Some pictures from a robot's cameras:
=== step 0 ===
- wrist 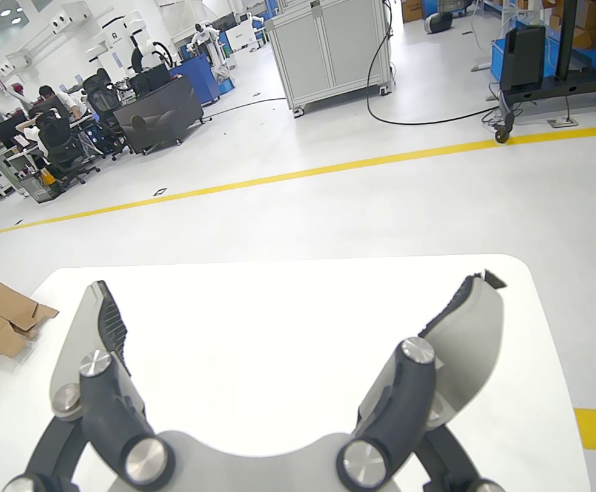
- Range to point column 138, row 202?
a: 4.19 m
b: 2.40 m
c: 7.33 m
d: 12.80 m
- b
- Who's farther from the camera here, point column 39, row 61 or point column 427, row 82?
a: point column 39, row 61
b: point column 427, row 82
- a
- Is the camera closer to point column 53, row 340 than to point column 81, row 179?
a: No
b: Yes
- b
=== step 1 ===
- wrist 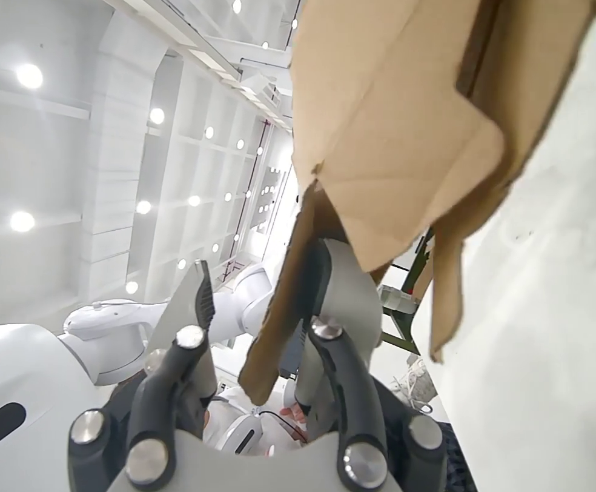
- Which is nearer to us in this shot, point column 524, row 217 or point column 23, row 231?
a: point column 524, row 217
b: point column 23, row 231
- a
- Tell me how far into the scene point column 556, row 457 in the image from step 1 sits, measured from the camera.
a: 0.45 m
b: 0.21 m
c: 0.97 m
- b
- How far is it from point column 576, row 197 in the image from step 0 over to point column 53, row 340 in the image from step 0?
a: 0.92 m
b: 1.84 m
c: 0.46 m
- b
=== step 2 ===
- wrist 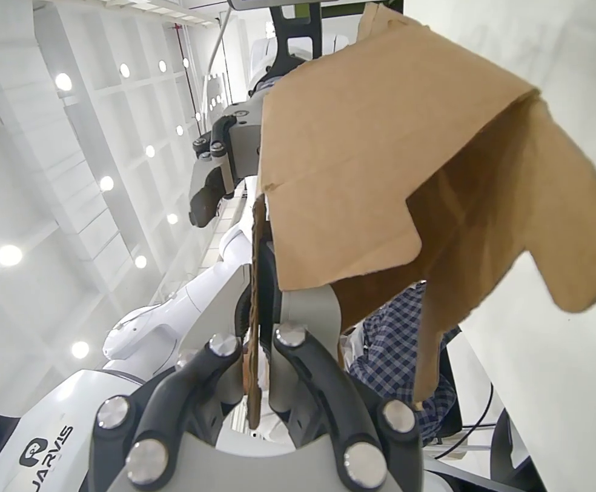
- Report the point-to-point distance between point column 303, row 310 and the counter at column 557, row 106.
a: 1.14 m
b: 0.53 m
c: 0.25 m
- c
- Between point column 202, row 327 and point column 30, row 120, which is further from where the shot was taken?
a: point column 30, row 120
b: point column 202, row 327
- a
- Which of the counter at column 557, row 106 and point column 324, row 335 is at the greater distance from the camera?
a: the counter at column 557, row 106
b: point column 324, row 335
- a
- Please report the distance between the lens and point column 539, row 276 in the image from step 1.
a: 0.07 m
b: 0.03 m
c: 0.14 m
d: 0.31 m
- d
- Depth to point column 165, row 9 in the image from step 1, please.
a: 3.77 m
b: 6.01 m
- a
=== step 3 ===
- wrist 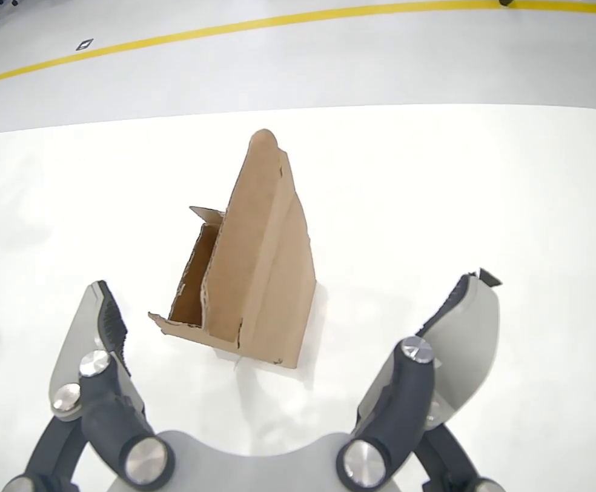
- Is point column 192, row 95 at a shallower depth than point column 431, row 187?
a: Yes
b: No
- b
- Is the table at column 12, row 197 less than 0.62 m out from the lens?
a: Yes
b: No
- a
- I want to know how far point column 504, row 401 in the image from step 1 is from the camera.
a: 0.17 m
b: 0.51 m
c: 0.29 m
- c
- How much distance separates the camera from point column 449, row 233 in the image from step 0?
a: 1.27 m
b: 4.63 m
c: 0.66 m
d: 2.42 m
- a
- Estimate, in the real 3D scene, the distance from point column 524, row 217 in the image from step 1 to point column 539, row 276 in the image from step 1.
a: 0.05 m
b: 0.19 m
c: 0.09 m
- c
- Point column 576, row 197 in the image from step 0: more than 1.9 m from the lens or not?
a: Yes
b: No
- b
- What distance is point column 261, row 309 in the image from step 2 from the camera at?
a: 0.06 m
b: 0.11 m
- b
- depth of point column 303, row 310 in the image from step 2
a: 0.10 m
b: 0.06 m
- a
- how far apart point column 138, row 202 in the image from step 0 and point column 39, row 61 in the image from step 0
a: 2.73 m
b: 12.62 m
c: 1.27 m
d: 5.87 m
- d
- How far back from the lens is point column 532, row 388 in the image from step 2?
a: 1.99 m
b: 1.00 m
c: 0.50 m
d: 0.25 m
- d
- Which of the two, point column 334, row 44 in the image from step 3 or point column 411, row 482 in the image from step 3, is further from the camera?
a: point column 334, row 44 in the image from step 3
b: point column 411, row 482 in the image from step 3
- a
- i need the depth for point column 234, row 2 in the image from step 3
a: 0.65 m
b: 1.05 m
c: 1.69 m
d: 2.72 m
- c
